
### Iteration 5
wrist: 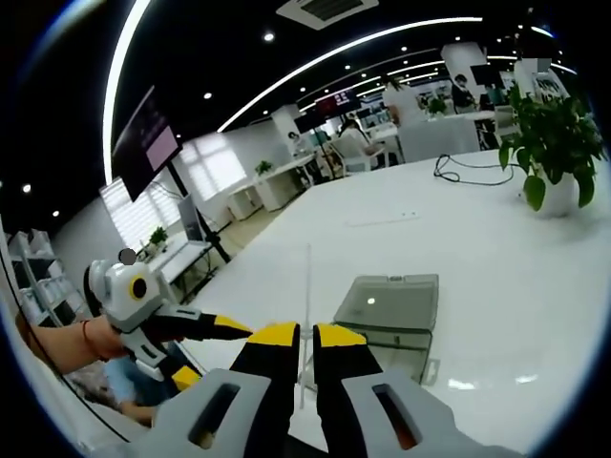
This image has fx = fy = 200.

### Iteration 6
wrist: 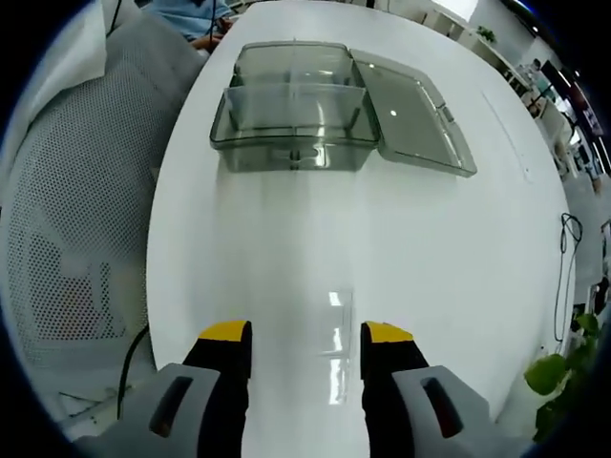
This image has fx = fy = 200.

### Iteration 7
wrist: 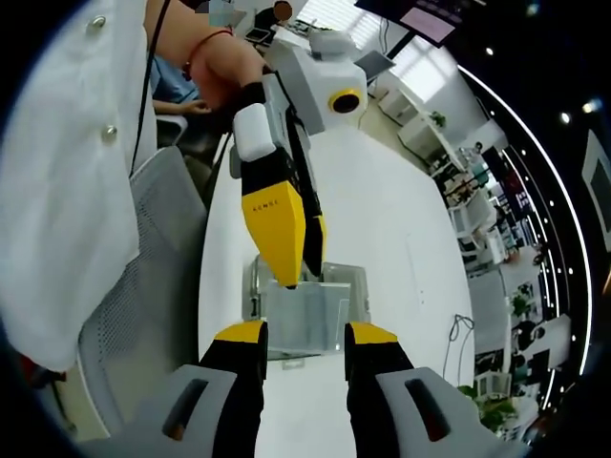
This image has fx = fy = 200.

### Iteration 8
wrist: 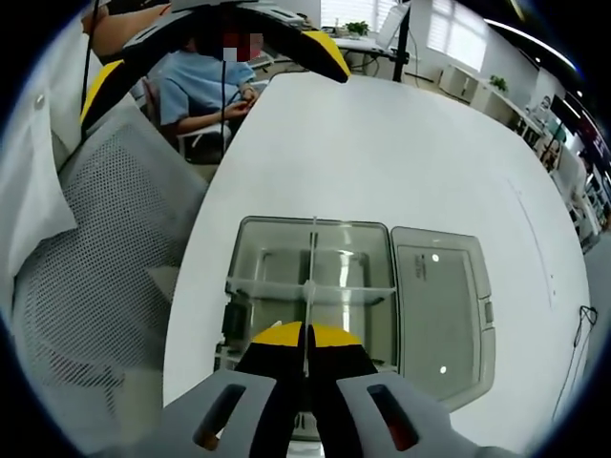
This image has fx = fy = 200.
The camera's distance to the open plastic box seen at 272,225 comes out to 0.5 feet.
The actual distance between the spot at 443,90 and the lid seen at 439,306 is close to 16.4 feet.
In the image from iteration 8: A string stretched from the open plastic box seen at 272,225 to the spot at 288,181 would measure 0.3 feet.
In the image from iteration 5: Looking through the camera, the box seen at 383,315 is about 0.9 feet away.
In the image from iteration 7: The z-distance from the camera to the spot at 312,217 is 0.5 feet.
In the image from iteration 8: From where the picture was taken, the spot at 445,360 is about 0.4 feet away.
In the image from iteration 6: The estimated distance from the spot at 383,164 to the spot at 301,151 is 0.3 feet.
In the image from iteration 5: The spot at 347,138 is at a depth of 6.3 feet.
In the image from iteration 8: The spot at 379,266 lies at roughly 0.5 feet from the camera.
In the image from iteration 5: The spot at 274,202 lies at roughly 13.5 feet from the camera.
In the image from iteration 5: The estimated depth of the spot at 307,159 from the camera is 12.3 feet.
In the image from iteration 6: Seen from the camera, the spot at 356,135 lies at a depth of 0.5 feet.
